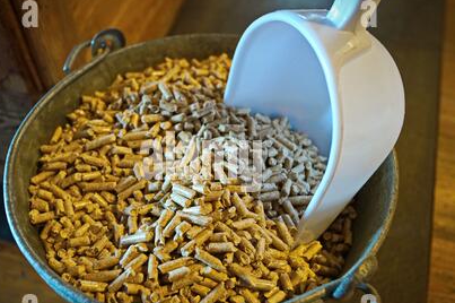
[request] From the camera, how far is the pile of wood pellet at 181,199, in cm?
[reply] Roughly 44.0 centimeters.
